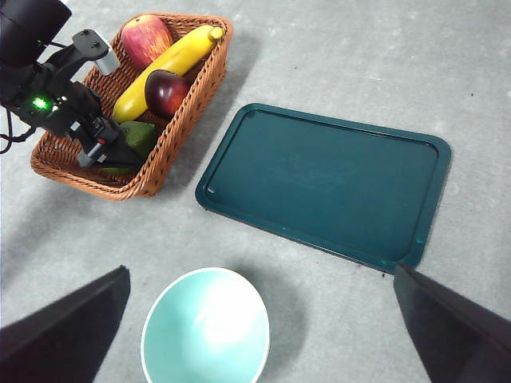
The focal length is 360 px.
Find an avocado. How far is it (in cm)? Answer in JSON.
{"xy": [140, 138], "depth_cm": 44.9}
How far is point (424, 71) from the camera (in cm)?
45.0
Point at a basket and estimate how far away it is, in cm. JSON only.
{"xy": [172, 136], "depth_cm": 42.9}
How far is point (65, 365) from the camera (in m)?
0.090
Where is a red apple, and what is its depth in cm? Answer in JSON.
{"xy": [148, 36], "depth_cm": 51.2}
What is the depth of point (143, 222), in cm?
46.0
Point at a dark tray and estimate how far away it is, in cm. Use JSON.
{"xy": [327, 183], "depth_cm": 41.2}
